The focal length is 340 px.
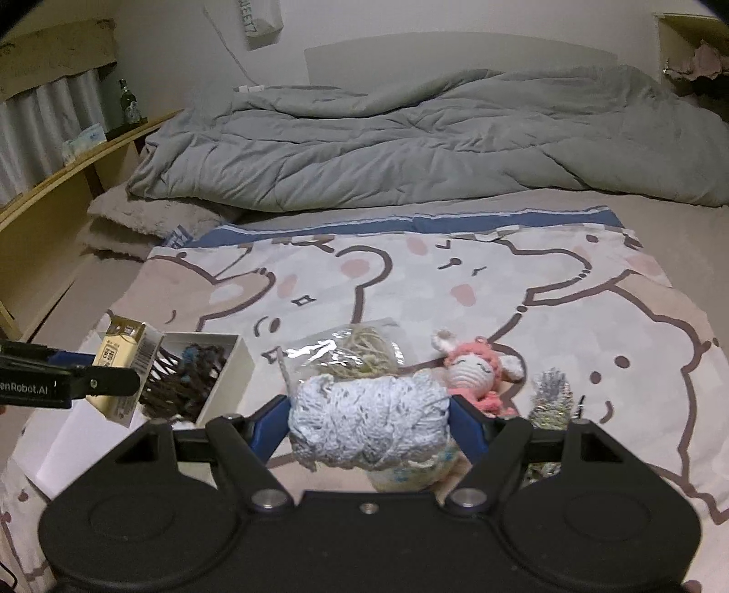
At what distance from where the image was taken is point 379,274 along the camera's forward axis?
48.4 cm

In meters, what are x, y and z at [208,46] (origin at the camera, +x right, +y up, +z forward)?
(-0.624, 1.034, 0.879)

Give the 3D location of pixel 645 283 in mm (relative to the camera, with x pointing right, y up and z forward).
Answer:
(383, 47, 360)

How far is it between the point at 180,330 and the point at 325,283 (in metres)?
0.244

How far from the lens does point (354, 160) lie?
27.34 inches

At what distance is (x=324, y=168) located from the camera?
69.9 centimetres

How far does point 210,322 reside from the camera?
474mm

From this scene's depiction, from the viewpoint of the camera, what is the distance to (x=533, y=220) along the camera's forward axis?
0.534 metres

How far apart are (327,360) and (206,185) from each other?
0.583 m

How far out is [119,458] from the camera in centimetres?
6.2

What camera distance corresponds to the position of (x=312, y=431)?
126 mm

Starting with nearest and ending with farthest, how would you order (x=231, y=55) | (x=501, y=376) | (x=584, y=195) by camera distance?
(x=501, y=376), (x=584, y=195), (x=231, y=55)

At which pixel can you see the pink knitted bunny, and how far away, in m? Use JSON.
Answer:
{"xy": [469, 370], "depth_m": 0.292}

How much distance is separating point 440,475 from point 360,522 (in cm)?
20.2

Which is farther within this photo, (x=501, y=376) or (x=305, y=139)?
(x=305, y=139)

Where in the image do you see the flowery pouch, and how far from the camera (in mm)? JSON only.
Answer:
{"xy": [410, 475], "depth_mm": 227}

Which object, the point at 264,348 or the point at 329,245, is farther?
the point at 329,245

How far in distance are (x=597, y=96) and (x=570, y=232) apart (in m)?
0.659

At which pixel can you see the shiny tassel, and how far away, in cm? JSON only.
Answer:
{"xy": [551, 397], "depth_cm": 25.8}

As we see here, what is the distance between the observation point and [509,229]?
1.675ft
